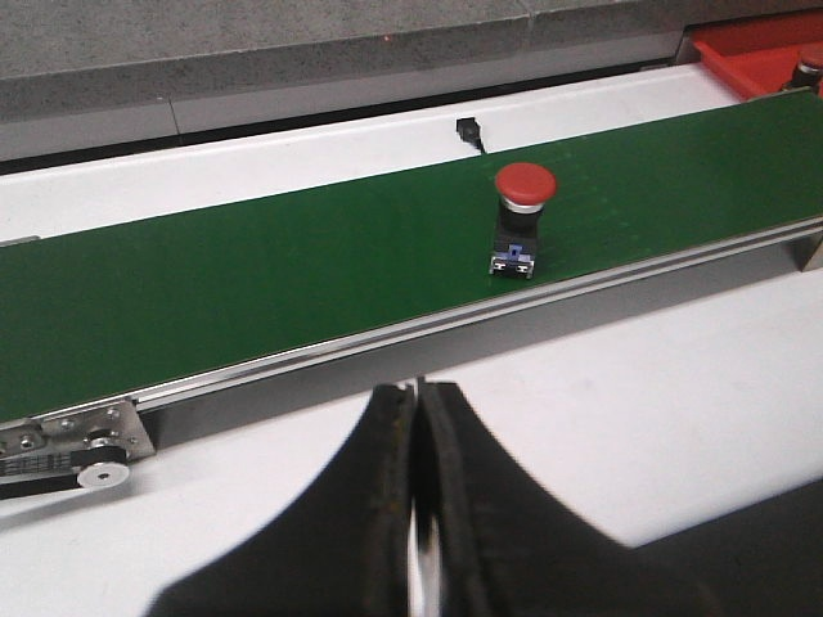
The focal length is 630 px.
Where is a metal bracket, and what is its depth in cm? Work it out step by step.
Location: (90, 442)
Edges: (67, 410), (80, 483)
Apparent size = √((80 - 67)² + (483 - 410)²) = 74 px
Physical size ≈ 4.4 cm
Depth = focal length × physical size / apparent size = 630 × 4.4 / 74 = 37.5 cm
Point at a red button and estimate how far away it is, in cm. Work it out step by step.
Location: (524, 183)
Edges: (495, 183), (556, 183)
Apparent size = 556 - 495 = 61 px
Physical size ≈ 3.8 cm
Depth = focal length × physical size / apparent size = 630 × 3.8 / 61 = 39.2 cm
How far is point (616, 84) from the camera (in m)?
0.742
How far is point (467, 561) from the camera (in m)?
0.065
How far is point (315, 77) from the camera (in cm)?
62.7
